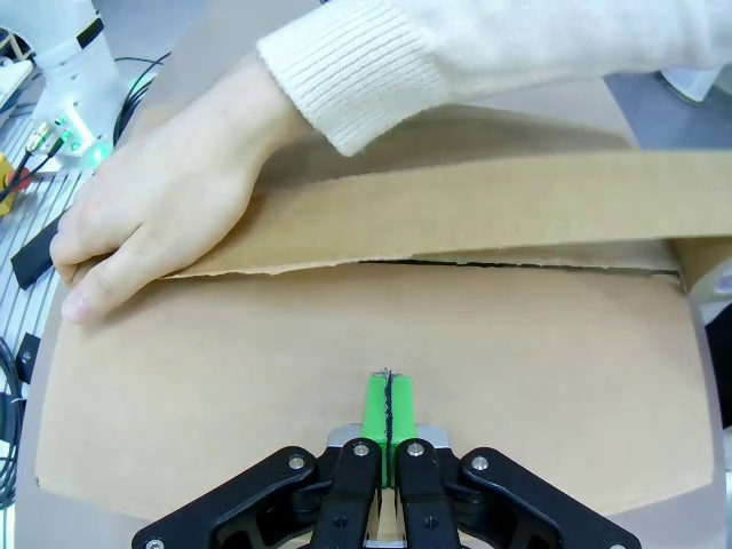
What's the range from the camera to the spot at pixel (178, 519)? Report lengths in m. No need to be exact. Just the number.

0.07

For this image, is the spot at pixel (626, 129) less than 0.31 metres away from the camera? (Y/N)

N.

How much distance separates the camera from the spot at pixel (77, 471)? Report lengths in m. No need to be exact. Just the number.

0.15

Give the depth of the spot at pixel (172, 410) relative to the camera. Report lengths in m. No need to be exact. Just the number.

0.15

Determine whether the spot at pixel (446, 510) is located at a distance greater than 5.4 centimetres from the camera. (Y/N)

Y.

